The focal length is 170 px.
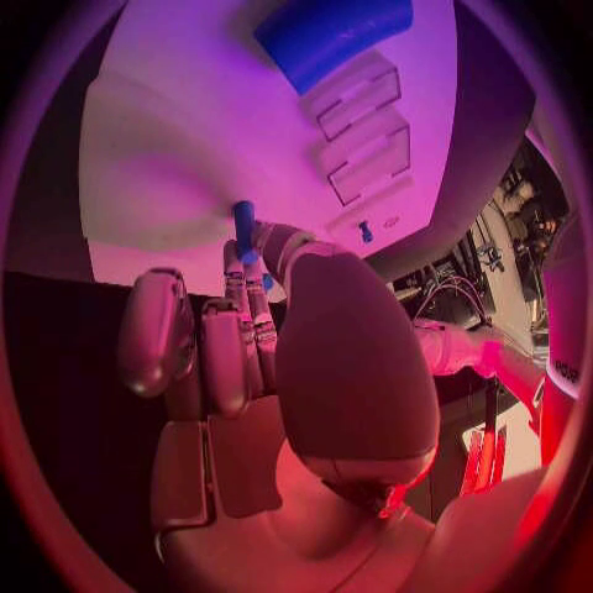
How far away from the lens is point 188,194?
0.327ft

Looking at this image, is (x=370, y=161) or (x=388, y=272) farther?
(x=388, y=272)

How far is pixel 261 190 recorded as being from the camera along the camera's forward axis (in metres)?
0.124

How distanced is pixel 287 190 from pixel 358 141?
0.218 ft

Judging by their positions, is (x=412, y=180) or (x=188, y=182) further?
(x=412, y=180)

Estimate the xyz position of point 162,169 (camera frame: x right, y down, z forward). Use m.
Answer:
(-0.084, -0.065, 0.076)

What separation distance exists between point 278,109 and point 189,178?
0.068 meters

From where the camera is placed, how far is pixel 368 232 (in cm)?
18.5

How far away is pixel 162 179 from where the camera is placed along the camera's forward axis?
81 mm

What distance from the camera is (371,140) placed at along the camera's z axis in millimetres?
87

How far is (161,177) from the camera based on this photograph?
79 millimetres

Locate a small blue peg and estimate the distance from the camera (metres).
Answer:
(243, 227), 0.117 metres

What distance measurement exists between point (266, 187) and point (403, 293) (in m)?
1.740

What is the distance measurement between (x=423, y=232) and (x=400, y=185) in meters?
0.202

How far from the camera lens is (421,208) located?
0.190 metres

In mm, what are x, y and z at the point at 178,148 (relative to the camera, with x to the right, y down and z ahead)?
(-68, -70, 71)

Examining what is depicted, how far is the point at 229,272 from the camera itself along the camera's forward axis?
0.397ft

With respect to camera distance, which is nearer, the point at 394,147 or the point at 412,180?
the point at 394,147
